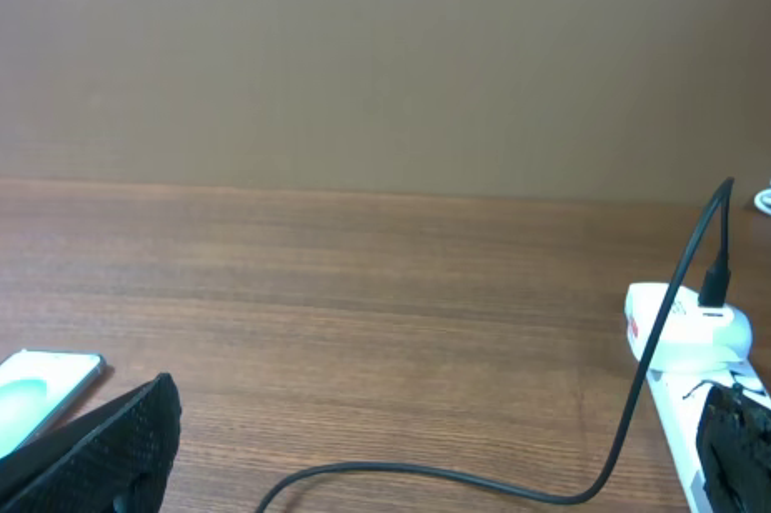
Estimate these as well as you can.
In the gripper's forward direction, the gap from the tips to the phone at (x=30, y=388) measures 19.0 centimetres.
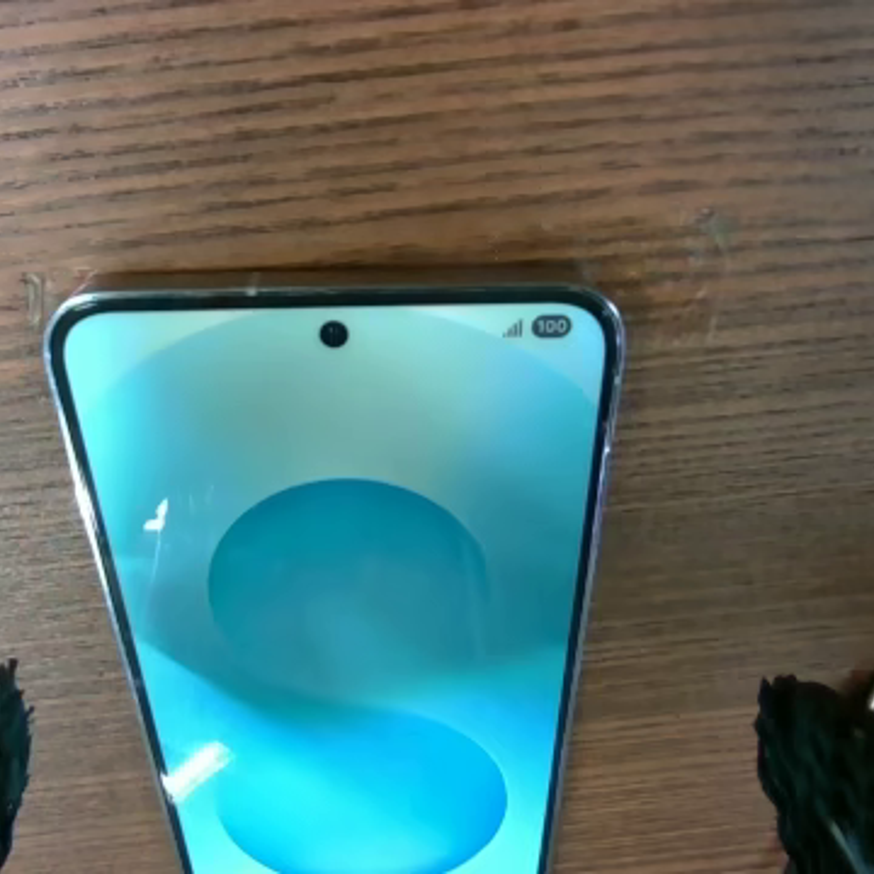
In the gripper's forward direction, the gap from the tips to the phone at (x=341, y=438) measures 2.1 centimetres.
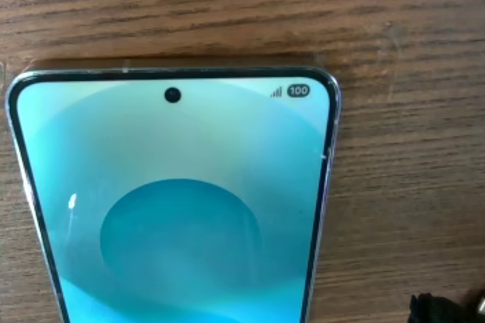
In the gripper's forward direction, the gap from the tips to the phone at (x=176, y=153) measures 2.0 centimetres.
